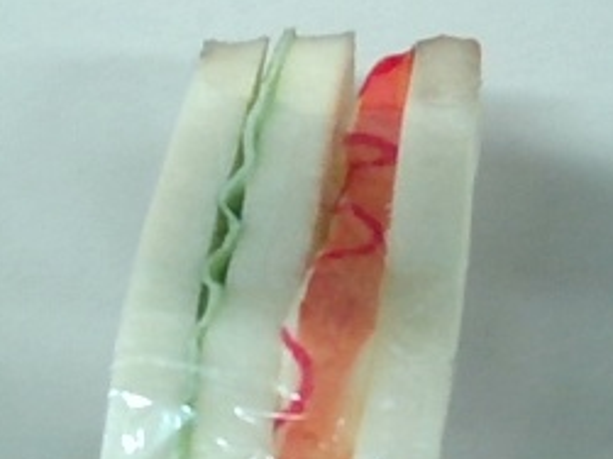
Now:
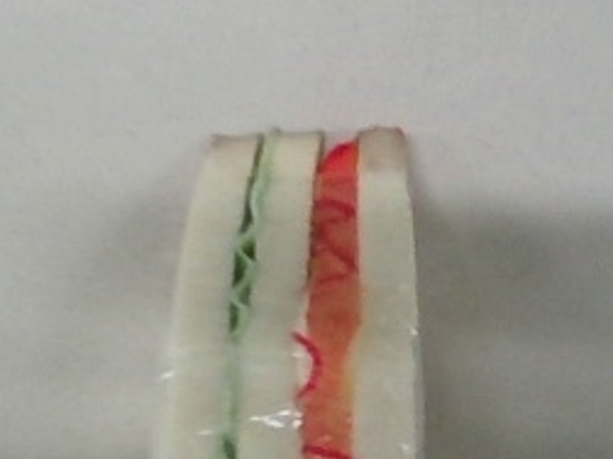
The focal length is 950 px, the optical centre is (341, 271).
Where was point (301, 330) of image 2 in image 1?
moved
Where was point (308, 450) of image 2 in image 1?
moved
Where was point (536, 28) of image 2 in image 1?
out of view
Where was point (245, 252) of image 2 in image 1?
moved
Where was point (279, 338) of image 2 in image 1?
moved
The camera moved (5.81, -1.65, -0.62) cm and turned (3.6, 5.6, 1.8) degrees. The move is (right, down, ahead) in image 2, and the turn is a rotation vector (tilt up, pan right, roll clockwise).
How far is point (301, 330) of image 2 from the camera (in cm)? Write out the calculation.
In image 1: it moved, so can't triangulate
Depth by eye ≈ 16.6 cm
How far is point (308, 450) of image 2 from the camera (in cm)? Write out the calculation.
In image 1: it moved, so can't triangulate
Depth by eye ≈ 15.7 cm
